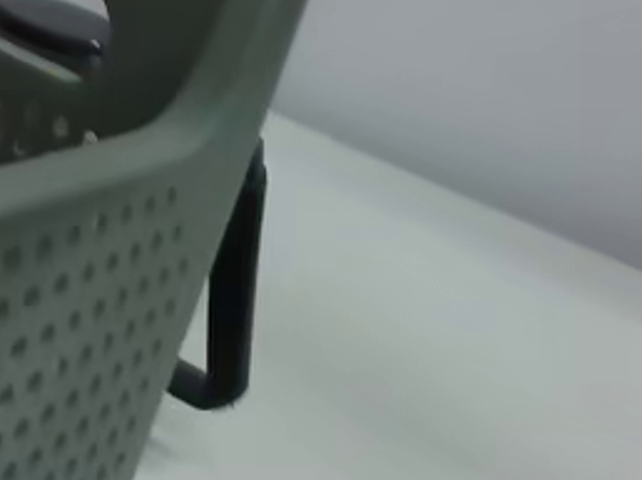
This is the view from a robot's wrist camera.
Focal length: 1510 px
### Quick one: depth of the spot at pixel (578, 466)?
The distance between the lens and the spot at pixel (578, 466) is 60.0 cm.

### The spot at pixel (187, 55) or the spot at pixel (110, 220): which one is nearer the camera?
Checking the spot at pixel (187, 55) against the spot at pixel (110, 220), the one with less depth is the spot at pixel (110, 220).

### I want the one farther from the camera, the spot at pixel (232, 113) or the spot at pixel (167, 83).
Ranking the spot at pixel (232, 113) and the spot at pixel (167, 83) by depth, the farther comes out as the spot at pixel (167, 83).

### From where the camera is, is the spot at pixel (41, 197) the more distant one compared to the spot at pixel (95, 279)?
no

